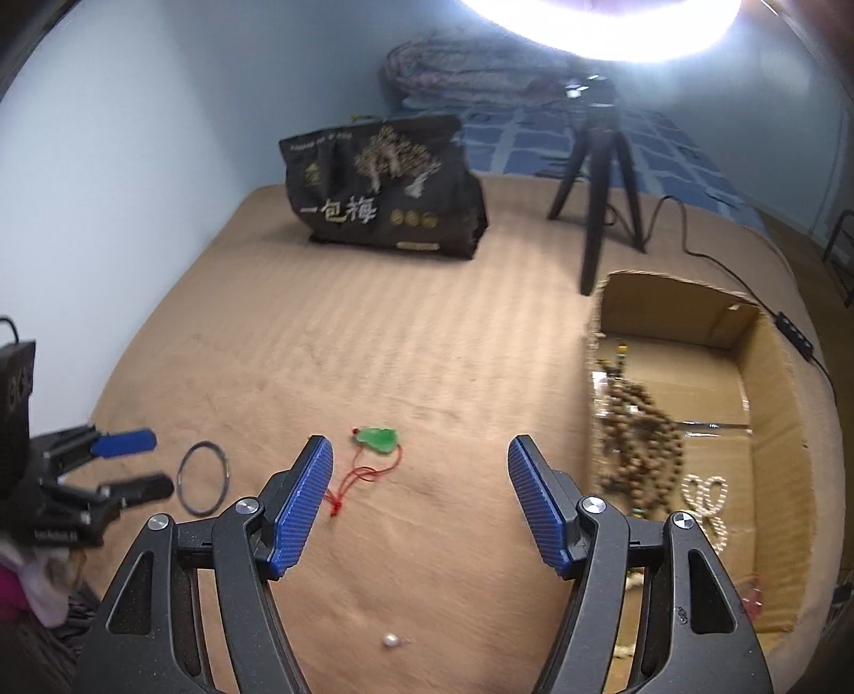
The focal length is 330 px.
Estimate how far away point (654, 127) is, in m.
0.63
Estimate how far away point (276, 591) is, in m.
0.17
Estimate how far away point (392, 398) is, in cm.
24.6
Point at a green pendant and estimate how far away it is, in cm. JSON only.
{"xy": [378, 438], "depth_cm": 22.5}
